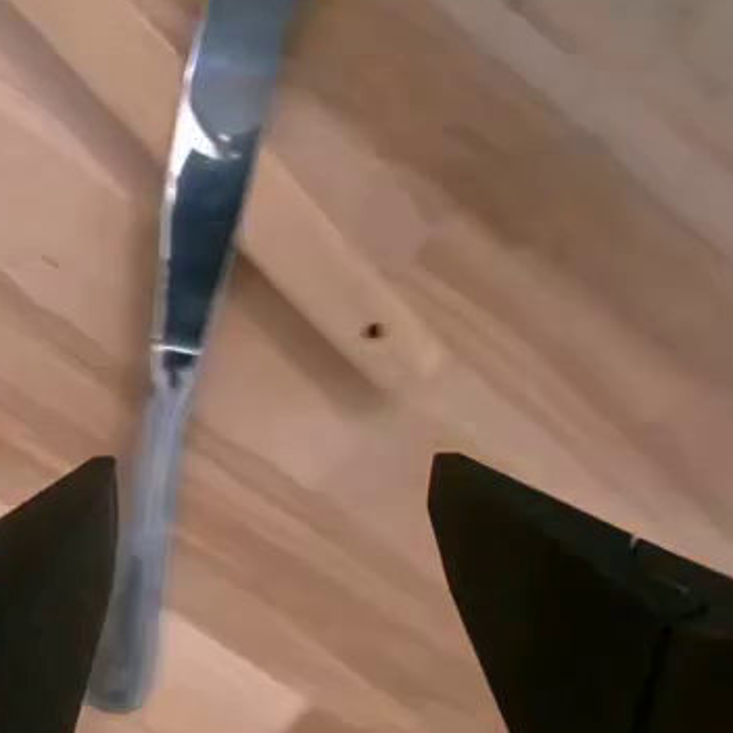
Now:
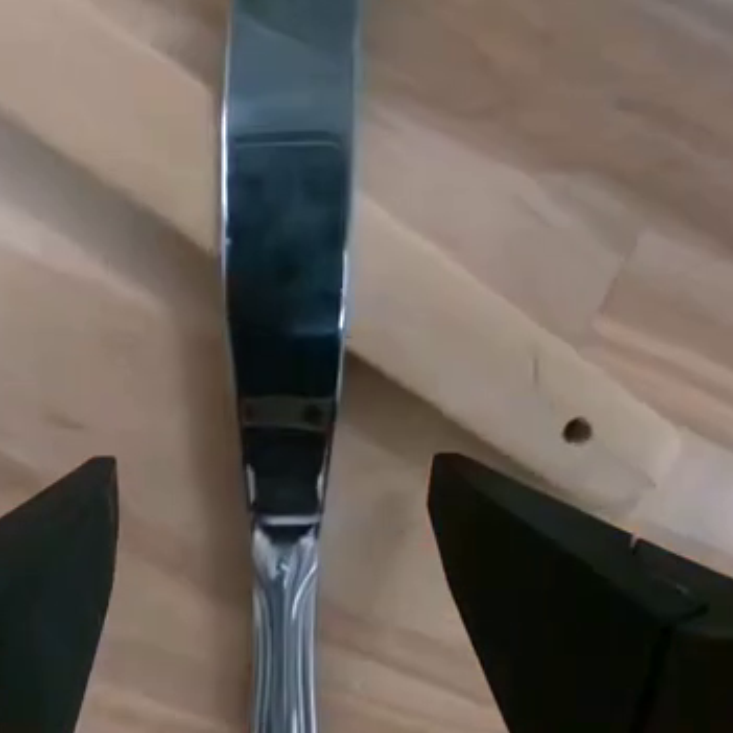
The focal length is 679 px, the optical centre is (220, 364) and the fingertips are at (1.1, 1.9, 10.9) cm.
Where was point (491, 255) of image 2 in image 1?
[346, 210]
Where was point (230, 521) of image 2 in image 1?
[139, 350]
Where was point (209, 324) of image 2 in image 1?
[150, 216]
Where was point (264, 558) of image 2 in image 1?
[157, 379]
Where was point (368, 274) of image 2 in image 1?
[261, 206]
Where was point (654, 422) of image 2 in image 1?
[425, 336]
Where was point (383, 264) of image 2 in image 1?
[272, 200]
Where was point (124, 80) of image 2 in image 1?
[130, 41]
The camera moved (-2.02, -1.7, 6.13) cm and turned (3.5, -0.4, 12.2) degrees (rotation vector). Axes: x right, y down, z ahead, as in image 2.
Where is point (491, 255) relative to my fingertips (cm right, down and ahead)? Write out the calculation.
In image 1: (346, 210)
Lens distortion: small
With the camera's turn undone = (346, 210) rotated by (-3.5, 0.4, -12.2) degrees = (319, 229)
Shift in x = 319 - 491 = -172 px
Pixels from centre = 319 - 220 = 99 px
Depth = (focal length × move right - pixels from centre × move ahead) / shift = (679 × (-2.02) - 99 × 6.13) / (-172) = (-1371.58 - 606.87) / (-172) = -1978.45 / (-172) = 11.5 cm
Right of the camera = (x - centre x) × depth / focal length = (491 - 220) × 11.5 / 679 = 4.6 cm
Down from the camera = (y - centre y) × depth / focal length = (255 - 364) × 11.5 / 679 = -1.8 cm
From the fingertips = (right, down, depth) - fingertips = (4.6, -1.8, 11.5) - (1.1, 1.9, 10.9) = (3.5, -3.7, 0.6) cm
Between the fingers? no
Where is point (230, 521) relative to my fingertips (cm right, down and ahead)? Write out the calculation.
In image 1: (139, 350)
Lens distortion: small
With the camera's turn undone = (139, 350) rotated by (-3.5, 0.4, -12.2) degrees = (147, 408)
Shift in y = 408 - 521 = -113 px
Pixels from centre = 408 - 364 = 44 px
Depth = (focal length × move down - pixels from centre × move ahead) / shift = (679 × (-1.7) - 44 × 6.13) / (-113) = (-1154.3 - 269.72) / (-113) = -1424.02 / (-113) = 12.6 cm
Right of the camera = (x - centre x) × depth / focal length = (230 - 220) × 12.6 / 679 = 0.2 cm
Down from the camera = (y - centre y) × depth / focal length = (521 - 364) × 12.6 / 679 = 2.9 cm
From the fingertips = (right, down, depth) - fingertips = (0.2, 2.9, 12.6) - (1.1, 1.9, 10.9) = (-0.9, 1.0, 1.7) cm
Between the fingers? maybe
